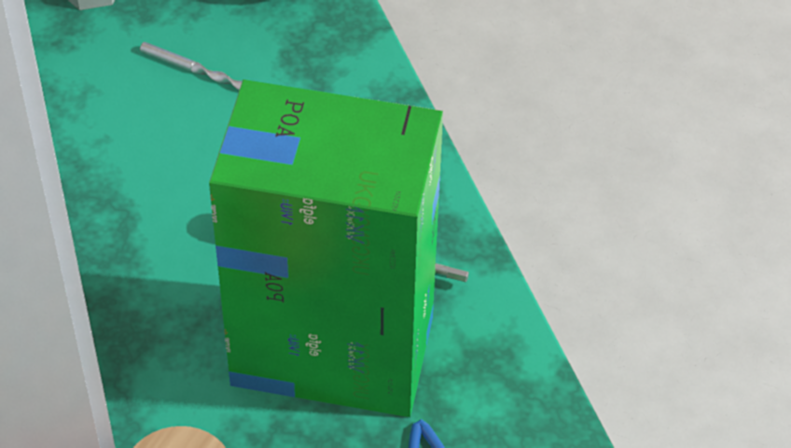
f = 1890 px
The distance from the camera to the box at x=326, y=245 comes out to 0.804 m.
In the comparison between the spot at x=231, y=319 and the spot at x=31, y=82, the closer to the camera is the spot at x=31, y=82.
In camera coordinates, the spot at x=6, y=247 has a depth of 0.686 m.
